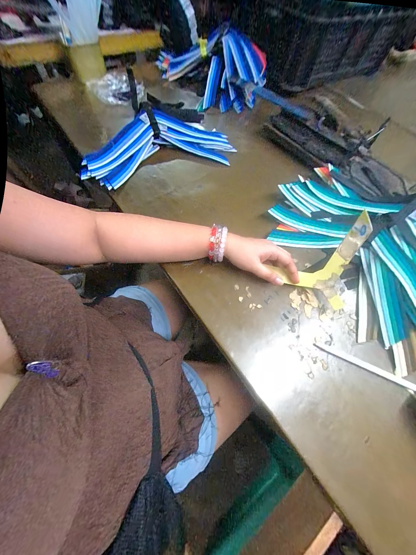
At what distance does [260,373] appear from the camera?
11.13 inches

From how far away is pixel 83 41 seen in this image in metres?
0.59

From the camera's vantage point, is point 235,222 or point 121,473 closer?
point 121,473

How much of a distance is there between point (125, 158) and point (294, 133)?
17.42 inches

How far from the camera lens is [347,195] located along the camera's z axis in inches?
16.27

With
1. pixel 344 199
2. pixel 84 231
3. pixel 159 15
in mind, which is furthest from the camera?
pixel 159 15

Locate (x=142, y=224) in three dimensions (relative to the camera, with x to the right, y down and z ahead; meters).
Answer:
(-0.107, -0.088, 0.316)

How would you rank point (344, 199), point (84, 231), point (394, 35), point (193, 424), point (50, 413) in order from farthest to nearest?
point (394, 35) > point (344, 199) > point (193, 424) > point (84, 231) > point (50, 413)

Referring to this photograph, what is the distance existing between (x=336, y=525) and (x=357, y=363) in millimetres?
194

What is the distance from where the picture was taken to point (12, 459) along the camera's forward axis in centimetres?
11.0

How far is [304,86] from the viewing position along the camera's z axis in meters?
0.67

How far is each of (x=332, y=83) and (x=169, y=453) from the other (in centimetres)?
115.1

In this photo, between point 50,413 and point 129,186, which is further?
point 129,186

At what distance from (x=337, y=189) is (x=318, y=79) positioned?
20.60 inches

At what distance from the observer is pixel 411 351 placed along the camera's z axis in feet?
0.97

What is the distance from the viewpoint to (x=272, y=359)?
11.50 inches

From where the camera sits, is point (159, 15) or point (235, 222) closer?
point (235, 222)

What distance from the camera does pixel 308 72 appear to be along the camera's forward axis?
22.81 inches

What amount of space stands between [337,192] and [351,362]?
0.34m

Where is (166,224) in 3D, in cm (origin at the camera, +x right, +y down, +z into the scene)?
(-7.0, -8.9, 32.5)

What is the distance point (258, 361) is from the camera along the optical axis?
28.9 cm

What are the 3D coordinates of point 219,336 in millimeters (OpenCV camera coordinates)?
(18, 93, 304)

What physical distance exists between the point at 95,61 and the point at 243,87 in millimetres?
475
